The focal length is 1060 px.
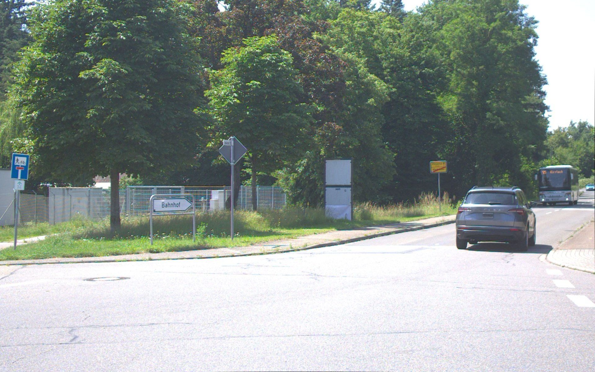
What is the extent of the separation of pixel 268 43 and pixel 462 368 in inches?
1209

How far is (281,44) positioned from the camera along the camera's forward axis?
127 ft

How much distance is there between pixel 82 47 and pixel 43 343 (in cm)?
2430

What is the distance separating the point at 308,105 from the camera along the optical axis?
38665mm

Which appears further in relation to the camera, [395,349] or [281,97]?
[281,97]

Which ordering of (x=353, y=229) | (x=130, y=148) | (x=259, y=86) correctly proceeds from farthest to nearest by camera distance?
(x=259, y=86), (x=353, y=229), (x=130, y=148)

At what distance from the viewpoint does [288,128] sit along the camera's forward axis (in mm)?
38133

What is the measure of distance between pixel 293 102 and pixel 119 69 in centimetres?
1320

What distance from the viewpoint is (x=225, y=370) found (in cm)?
841

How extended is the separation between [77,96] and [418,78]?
164 feet

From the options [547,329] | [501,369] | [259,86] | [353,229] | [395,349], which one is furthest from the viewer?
[259,86]

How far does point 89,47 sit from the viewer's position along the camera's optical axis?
110 ft

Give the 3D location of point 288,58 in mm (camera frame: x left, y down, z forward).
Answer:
(273, -4448, 38291)

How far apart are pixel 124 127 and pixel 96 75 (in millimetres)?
1819

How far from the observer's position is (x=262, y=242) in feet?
93.7

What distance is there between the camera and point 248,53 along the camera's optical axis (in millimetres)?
40138

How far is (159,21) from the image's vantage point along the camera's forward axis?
33445 millimetres

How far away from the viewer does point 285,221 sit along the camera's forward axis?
36738 mm

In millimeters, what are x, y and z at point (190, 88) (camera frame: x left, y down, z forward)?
(3345, -2963, 33777)

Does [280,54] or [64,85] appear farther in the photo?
[280,54]

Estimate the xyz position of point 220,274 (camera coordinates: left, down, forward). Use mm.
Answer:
(1301, 1585, 18322)

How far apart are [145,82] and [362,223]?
10.0 meters

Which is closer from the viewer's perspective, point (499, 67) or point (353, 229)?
point (353, 229)
